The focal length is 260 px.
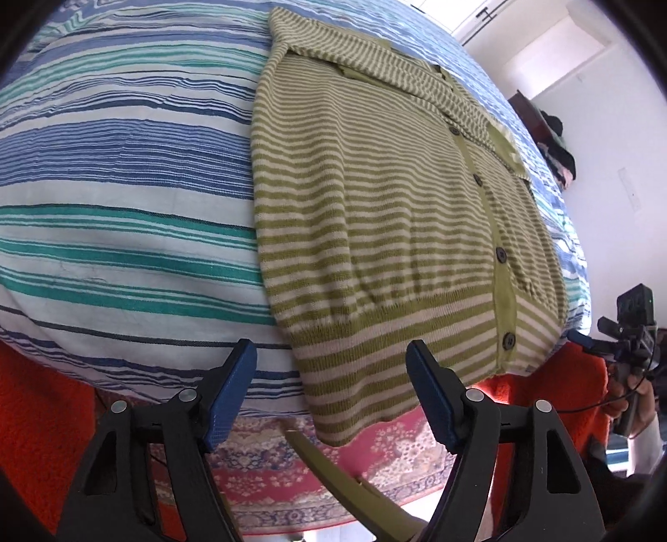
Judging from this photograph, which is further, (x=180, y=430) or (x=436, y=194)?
(x=436, y=194)

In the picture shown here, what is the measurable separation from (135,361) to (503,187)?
1.295 feet

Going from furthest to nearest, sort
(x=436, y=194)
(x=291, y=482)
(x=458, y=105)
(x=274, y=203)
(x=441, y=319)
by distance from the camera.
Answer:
(x=291, y=482) → (x=458, y=105) → (x=436, y=194) → (x=441, y=319) → (x=274, y=203)

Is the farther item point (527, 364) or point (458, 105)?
point (458, 105)

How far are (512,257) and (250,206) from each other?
22.7cm

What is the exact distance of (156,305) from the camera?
0.09 metres

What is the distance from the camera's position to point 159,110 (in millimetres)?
110

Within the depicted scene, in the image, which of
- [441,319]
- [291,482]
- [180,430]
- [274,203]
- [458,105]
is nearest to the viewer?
[180,430]

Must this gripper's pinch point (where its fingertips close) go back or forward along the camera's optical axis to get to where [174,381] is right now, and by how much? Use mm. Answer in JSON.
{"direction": "back", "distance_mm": 32}

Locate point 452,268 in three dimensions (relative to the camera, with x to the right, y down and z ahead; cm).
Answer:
(8.2, -0.5, 15.8)

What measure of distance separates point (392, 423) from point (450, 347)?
608 mm

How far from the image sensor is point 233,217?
0.373ft

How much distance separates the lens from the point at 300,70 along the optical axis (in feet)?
0.58

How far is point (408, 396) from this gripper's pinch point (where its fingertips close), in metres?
0.06

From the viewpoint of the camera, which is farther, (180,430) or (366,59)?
(366,59)

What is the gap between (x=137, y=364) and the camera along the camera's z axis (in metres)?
0.09

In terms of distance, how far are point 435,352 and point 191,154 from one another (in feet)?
0.59

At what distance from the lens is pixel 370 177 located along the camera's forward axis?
152 millimetres

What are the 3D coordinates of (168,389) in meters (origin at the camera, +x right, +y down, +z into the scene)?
(-0.080, 0.056, 0.099)

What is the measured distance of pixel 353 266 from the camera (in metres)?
0.13

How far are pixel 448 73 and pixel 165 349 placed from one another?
0.57 m

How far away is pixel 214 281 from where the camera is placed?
0.341 feet

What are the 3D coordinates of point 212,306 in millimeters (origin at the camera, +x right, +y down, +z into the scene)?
(-52, 13, 103)

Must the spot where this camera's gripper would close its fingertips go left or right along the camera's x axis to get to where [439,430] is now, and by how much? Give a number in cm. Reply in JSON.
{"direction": "right", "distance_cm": 3.7}

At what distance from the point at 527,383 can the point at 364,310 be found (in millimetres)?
400

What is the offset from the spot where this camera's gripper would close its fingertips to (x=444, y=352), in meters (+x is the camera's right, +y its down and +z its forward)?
(0.072, 0.014, 0.017)

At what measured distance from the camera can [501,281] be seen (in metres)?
0.18
